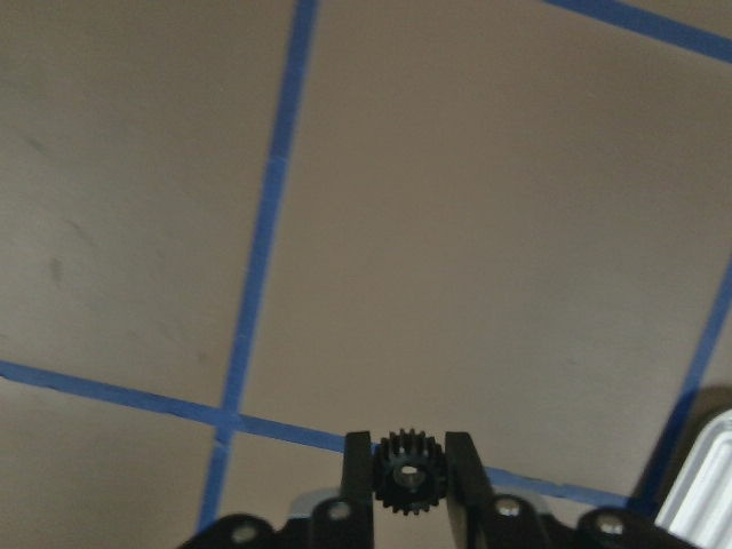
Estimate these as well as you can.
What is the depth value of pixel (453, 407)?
284 millimeters
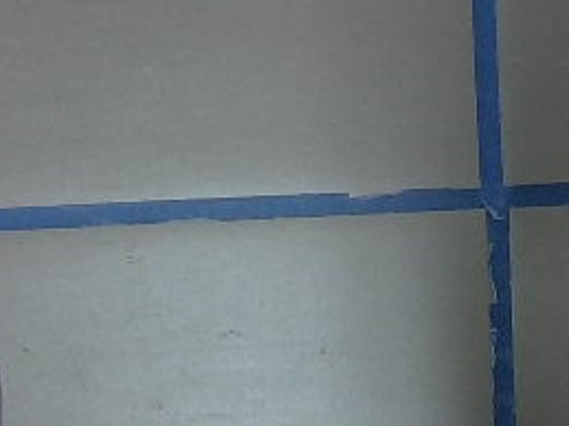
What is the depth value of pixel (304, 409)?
451 millimeters
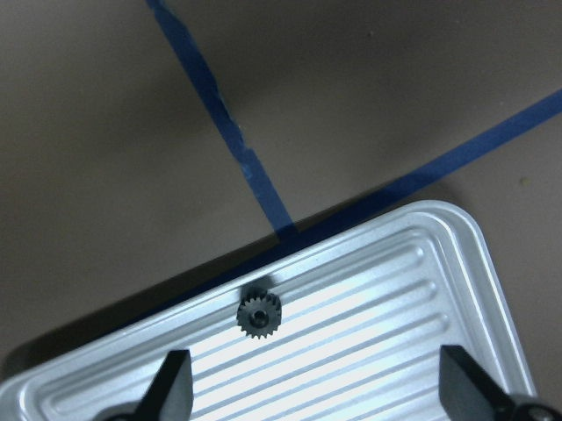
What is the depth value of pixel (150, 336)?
206 millimeters
